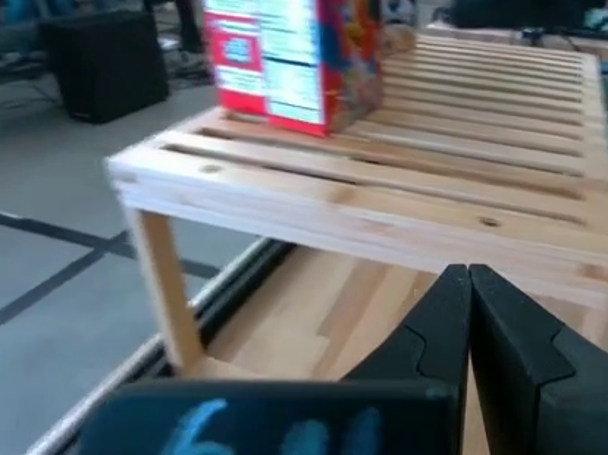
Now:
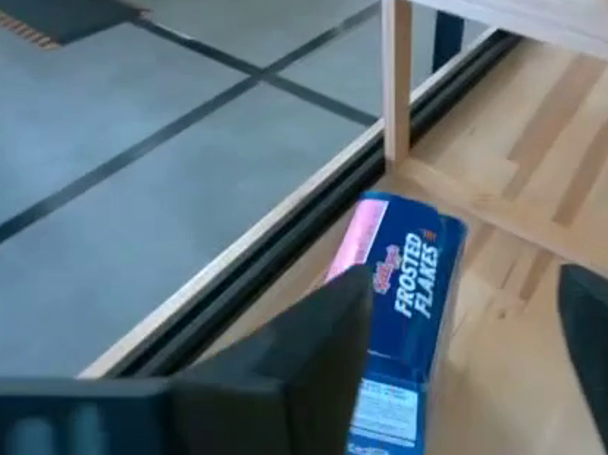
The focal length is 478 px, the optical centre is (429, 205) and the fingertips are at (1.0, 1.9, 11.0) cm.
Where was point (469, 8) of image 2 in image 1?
[213, 216]
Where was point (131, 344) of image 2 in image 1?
out of view
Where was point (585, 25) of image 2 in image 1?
[318, 225]
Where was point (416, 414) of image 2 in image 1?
out of view
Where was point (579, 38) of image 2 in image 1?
[318, 237]
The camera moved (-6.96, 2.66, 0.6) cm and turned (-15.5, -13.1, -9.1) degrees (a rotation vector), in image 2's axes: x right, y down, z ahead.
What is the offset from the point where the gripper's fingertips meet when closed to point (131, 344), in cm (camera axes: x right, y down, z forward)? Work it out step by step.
In image 1: out of view, so can't triangulate
Depth ≈ 24.9 cm
Right of the camera ≈ -15.7 cm
Down from the camera ≈ 7.4 cm
From the fingertips = (right, down, depth) - fingertips = (-15.7, 7.4, 24.9) - (1.0, 1.9, 11.0) = (-16.7, 5.5, 13.9) cm
If I closed now, would that point be between the fingertips? no
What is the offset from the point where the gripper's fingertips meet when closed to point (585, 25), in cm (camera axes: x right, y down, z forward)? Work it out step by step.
In image 1: (318, 225)
Lens distortion: small
Corrected for the turn = (318, 225) rotated by (15.5, 13.1, 9.1) degrees = (436, 86)
Shift in x = 436 - 585 = -149 px
Pixels from centre = 436 - 429 = 7 px
Depth = (focal length * move right - pixels from centre * move ahead) / shift = (478 * (-6.96) - 7 * 0.6) / (-149) = (-3326.88 - 4.2) / (-149) = -3331.08 / (-149) = 22.4 cm
Right of the camera = (x - centre x) * depth / focal length = (585 - 429) * 22.4 / 478 = 7.3 cm
Down from the camera = (y - centre y) * depth / focal length = (25 - 205) * 22.4 / 478 = -8.4 cm
From the fingertips = (right, down, depth) - fingertips = (7.3, -8.4, 22.4) - (1.0, 1.9, 11.0) = (6.3, -10.3, 11.4) cm
If I closed now, would that point be between the fingertips? no
